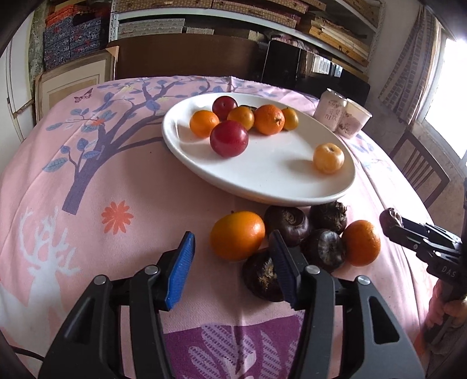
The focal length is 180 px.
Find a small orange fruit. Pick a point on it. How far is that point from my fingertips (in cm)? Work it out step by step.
Where the fingertips would meet: at (230, 238), depth ≈ 13.1 cm
Small orange fruit: at (237, 234), depth ≈ 11.3 cm
Forward = object depth - fingertip depth = 11.3 - 13.1 = -1.8 cm
Right of the fingertips ≈ 0.4 cm
Down from the fingertips ≈ -0.7 cm
Total distance = √(forward² + right² + down²) = √((-1.8)² + 0.4² + (-0.7)²) = 2.0 cm
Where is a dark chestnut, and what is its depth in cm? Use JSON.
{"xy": [291, 221], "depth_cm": 14.3}
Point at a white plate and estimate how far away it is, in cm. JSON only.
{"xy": [274, 171], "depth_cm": 19.7}
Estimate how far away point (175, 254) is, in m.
0.088
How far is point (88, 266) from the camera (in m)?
0.099
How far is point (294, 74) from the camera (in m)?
0.881
